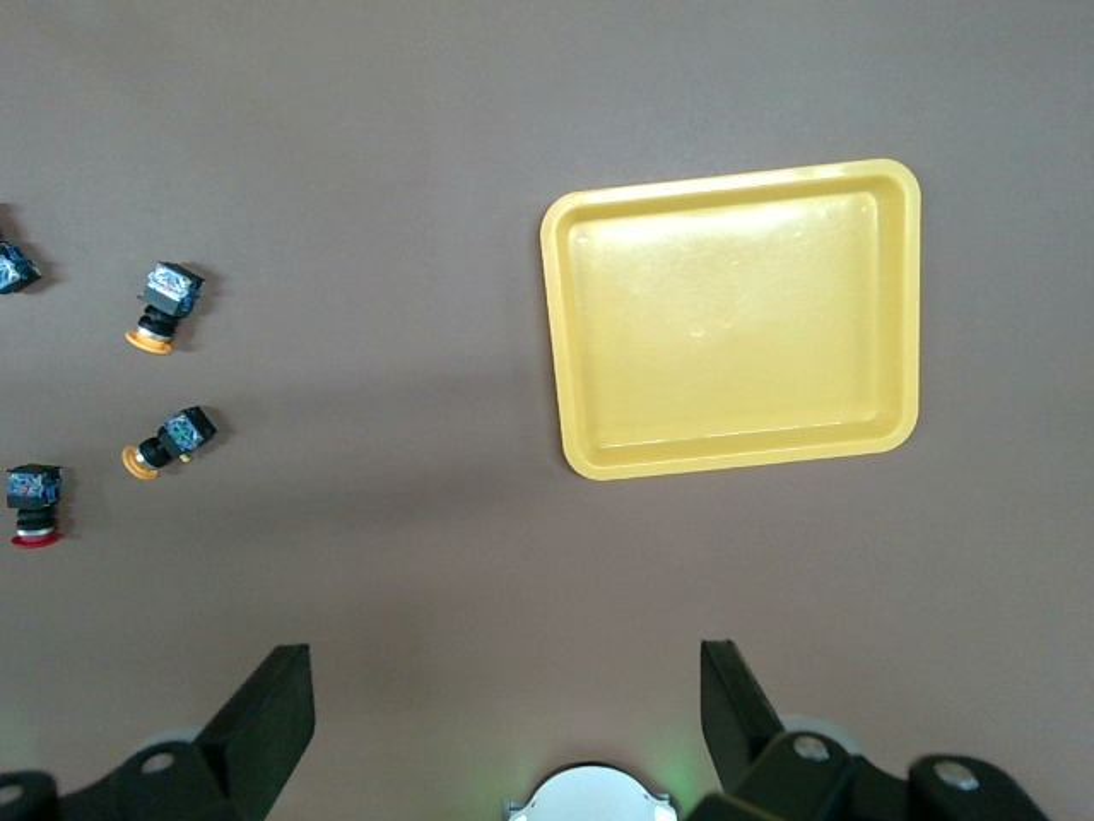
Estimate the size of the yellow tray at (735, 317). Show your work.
Actual span ≈ 33.2 cm
Edge pixels: (551, 340), (918, 302)
Apparent span = √((918 - 551)² + (340 - 302)²) = 369 px
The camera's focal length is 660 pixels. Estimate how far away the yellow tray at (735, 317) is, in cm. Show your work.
Distance = focal length × actual span / apparent span = 660 × 33.2 / 369 = 59.4 cm
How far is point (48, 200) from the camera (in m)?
0.609
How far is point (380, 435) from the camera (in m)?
0.652
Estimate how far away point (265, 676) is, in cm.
13.2
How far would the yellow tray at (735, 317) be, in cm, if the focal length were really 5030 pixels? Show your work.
Distance = focal length × actual span / apparent span = 5030 × 33.2 / 369 = 452.6 cm
